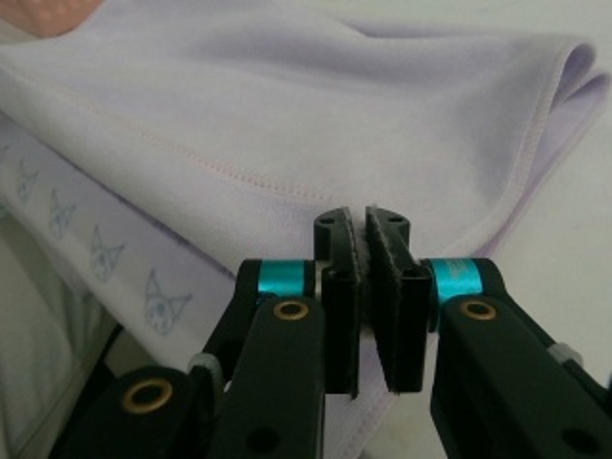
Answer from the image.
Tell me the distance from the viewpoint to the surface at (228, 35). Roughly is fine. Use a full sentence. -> From the viewpoint of this photo, the surface at (228, 35) is 290 mm away.
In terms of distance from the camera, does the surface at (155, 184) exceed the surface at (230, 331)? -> Yes.
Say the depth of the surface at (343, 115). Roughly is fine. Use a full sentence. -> Measured from the camera, the surface at (343, 115) is 221 mm away.
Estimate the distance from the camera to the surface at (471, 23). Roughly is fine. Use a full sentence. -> The surface at (471, 23) appears at a camera distance of 302 mm.
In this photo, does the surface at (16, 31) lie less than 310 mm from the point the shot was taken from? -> No.
